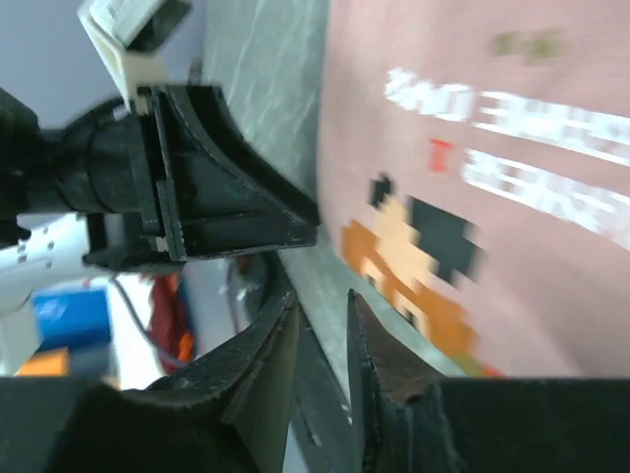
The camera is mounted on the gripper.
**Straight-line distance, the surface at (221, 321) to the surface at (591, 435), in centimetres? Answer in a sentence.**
The real-world distance between the surface at (221, 321) and the surface at (591, 435) is approximately 67.5 cm.

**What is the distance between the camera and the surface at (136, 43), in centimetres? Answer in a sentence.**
The surface at (136, 43) appears at a camera distance of 24.7 cm.

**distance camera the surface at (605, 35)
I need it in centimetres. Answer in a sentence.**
From where the picture was taken, the surface at (605, 35) is about 11.3 cm away.

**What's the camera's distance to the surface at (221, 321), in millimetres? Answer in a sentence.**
In this image, the depth of the surface at (221, 321) is roughly 675 mm.

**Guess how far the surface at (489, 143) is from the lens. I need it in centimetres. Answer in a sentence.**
The surface at (489, 143) appears at a camera distance of 14.8 cm.

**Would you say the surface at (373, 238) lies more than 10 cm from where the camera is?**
Yes.

